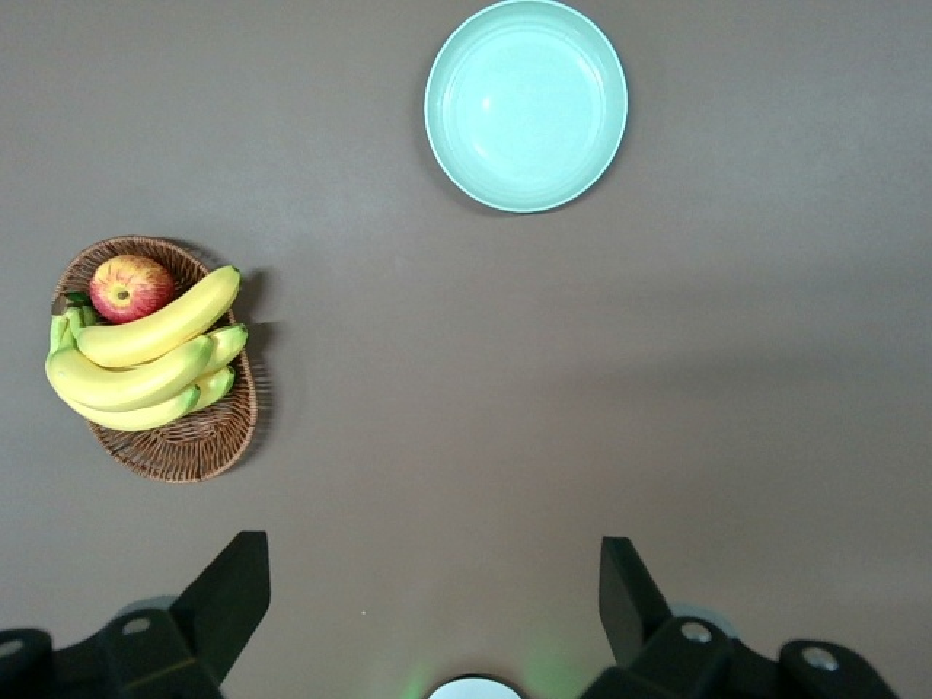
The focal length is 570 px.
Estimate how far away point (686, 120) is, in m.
0.571
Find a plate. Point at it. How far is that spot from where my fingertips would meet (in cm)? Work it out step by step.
Where the fingertips would meet: at (435, 569), depth ≈ 16.4 cm
Plate: at (526, 95), depth ≈ 56.9 cm
Ahead = object depth - fingertip depth = 56.9 - 16.4 = 40.5 cm
Right of the fingertips ≈ 6.7 cm
Down from the fingertips ≈ -32.6 cm
Total distance = √(ahead² + right² + down²) = √(40.5² + 6.7² + (-32.6)²) = 52.4 cm
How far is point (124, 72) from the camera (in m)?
0.584
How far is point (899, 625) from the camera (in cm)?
67.6
